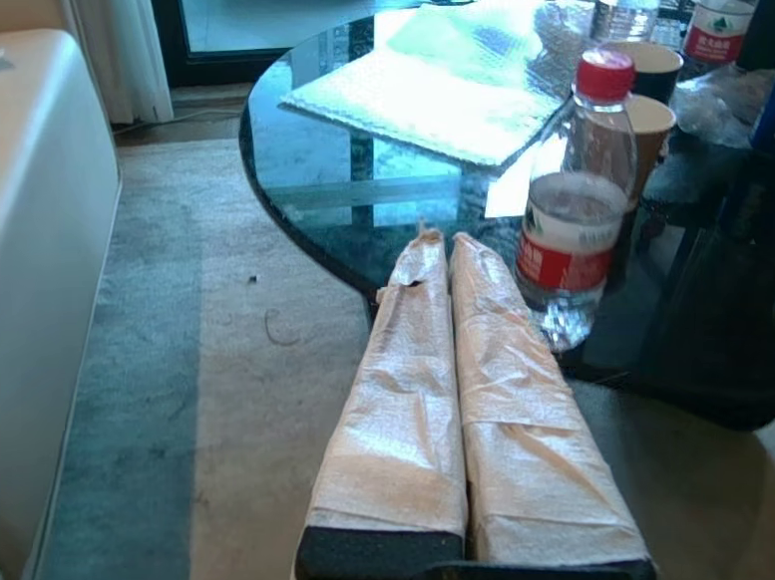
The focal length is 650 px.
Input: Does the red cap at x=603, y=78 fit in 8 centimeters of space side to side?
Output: Yes
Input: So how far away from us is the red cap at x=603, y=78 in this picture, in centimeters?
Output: 37.0 centimeters
